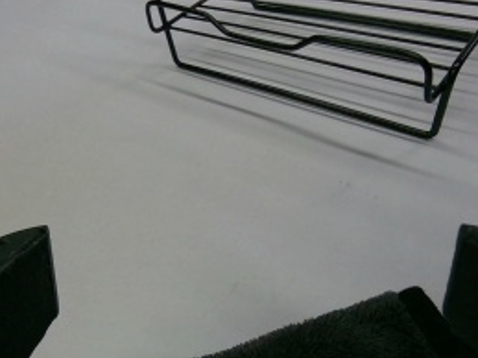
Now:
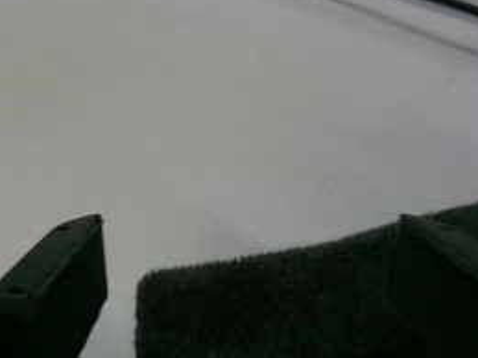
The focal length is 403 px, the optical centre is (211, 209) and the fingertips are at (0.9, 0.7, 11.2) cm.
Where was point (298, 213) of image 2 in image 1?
[210, 318]
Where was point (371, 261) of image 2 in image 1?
out of view
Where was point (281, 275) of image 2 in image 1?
out of view
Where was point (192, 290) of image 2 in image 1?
out of view
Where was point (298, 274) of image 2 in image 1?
out of view
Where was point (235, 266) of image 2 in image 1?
out of view
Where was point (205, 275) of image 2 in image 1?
out of view
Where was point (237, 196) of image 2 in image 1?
[157, 304]
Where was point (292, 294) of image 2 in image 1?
out of view
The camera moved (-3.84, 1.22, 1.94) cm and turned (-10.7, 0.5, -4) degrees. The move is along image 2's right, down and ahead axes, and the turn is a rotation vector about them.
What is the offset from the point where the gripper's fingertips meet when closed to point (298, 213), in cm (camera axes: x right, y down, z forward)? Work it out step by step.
Same point in image 1: (210, 318)
Lens distortion: small
Without the rotation = (210, 318) rotated by (10.7, -0.5, 4) degrees = (202, 240)
Parallax in x = 202 - 298 = -96 px
Pixels from centre = 202 - 211 = -9 px
Depth = (focal length · move right - pixels from centre · move ahead) / parallax = (403 · (-3.84) - (-9) · 1.94) / (-96) = (-1547.52 - (-17.46)) / (-96) = -1530.06 / (-96) = 15.9 cm
Right of the camera = (x - centre x) · depth / focal length = (298 - 211) · 15.9 / 403 = 3.4 cm
Down from the camera = (y - centre y) · depth / focal length = (213 - 209) · 15.9 / 403 = 0.2 cm
From the fingertips = (right, down, depth) - fingertips = (3.4, 0.2, 15.9) - (0.9, 0.7, 11.2) = (2.5, -0.5, 4.7) cm
Between the fingers? no
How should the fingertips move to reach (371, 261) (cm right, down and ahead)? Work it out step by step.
Same point in image 1: out of view, so can't triangulate
Depth ≈ 12.1 cm
Right of the camera = (x - centre x) · depth / focal length = (371 - 211) · 12.1 / 403 = 4.8 cm
Down from the camera = (y - centre y) · depth / focal length = (261 - 209) · 12.1 / 403 = 1.6 cm
From the fingertips = (right, down, depth) - fingertips = (4.8, 1.6, 12.1) - (0.9, 0.7, 11.2) = (3.9, 0.9, 0.9) cm
Between the fingers? maybe
